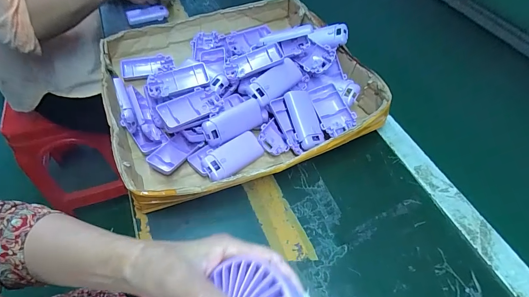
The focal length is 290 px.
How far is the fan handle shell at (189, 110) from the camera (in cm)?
42.6
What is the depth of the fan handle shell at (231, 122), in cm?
43.7
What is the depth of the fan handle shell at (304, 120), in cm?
44.1
